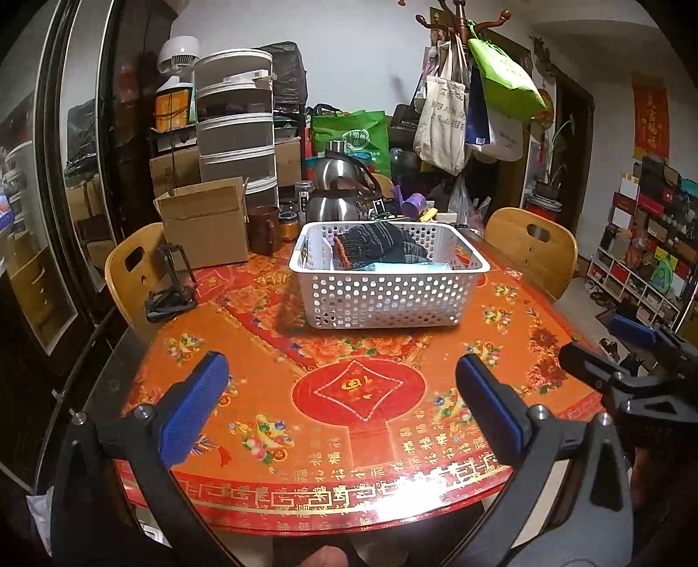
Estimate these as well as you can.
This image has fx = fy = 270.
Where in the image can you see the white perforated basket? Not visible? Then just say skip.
[384, 299]

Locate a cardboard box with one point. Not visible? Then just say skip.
[204, 222]

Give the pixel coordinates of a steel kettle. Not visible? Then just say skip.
[336, 192]

